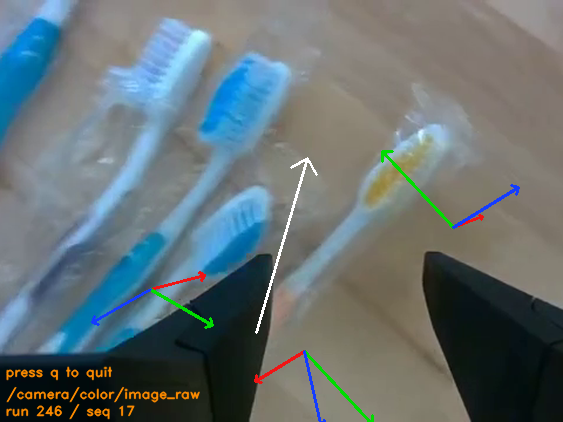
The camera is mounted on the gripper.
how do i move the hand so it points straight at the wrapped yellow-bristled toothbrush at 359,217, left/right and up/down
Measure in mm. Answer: right: 2 millimeters, then up: 10 millimeters
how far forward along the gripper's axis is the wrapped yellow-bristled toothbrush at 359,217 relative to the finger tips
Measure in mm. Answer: approx. 17 millimeters
